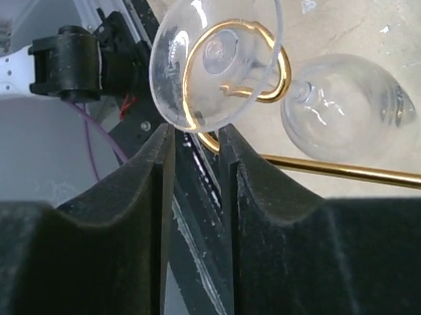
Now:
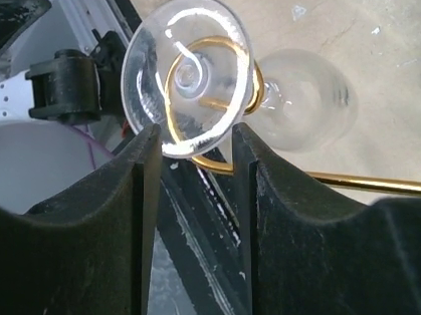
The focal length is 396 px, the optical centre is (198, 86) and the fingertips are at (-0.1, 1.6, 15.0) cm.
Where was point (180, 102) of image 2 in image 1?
[200, 84]
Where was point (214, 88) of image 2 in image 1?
[236, 73]
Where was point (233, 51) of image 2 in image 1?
[260, 36]
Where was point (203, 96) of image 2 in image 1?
[224, 80]
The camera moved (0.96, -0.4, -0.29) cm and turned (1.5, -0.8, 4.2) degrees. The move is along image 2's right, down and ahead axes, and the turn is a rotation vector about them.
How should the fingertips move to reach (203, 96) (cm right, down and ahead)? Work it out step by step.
In image 1: (224, 80)
Lens distortion: small
With the camera's turn undone = (224, 80) rotated by (-1.5, 0.8, -4.2) degrees = (229, 88)
Parallax in x = 229 - 203 = 26 px
Pixels from centre = 229 - 198 = 31 px
Depth = (focal length * move right - pixels from centre * move ahead) / parallax = (396 * 0.96 - 31 * (-0.29)) / 26 = (380.16 - (-8.99)) / 26 = 389.15 / 26 = 15.0 cm
Right of the camera = (x - centre x) * depth / focal length = (203 - 198) * 15.0 / 396 = 0.2 cm
Down from the camera = (y - centre y) * depth / focal length = (96 - 86) * 15.0 / 396 = 0.4 cm
From the fingertips = (right, down, depth) - fingertips = (0.2, 0.4, 15.0) - (-0.1, 1.6, 15.0) = (0.3, -1.2, 0.0) cm
Between the fingers? maybe
